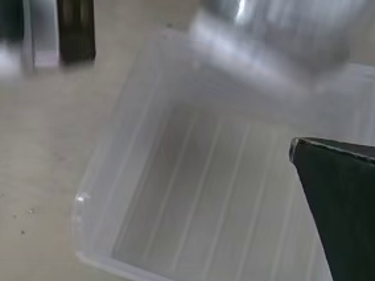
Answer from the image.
How far off is the box at (235, 211) from the point at (374, 165)?
175 mm
Camera-to-box at (235, 211) range?
257 mm
Which of these two is further from the camera: the point at (341, 24), the point at (137, 172)?
The point at (137, 172)
How much distance separates the camera from the point at (24, 70)?
153 mm
please estimate depth for the point at (62, 20)
149 mm
